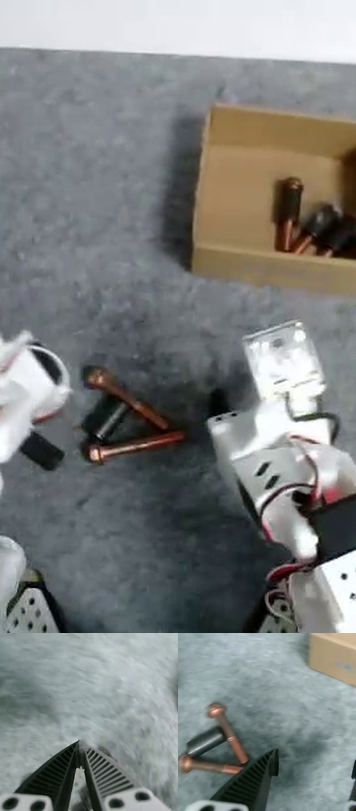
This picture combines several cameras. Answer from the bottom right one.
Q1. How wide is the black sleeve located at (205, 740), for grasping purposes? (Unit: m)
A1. Roughly 0.019 m.

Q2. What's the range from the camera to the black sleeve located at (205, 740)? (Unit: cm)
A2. Roughly 16.4 cm.

